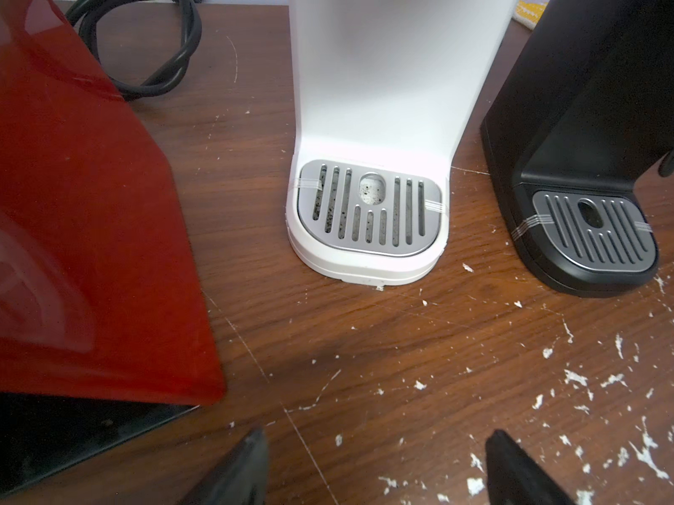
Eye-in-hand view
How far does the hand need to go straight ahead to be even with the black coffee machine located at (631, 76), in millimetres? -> 141 millimetres along the approach axis.
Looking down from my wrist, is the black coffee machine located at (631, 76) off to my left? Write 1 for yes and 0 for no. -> 0
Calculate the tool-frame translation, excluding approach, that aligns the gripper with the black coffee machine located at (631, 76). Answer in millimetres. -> You'd move 157 millimetres to the right and 106 millimetres up.
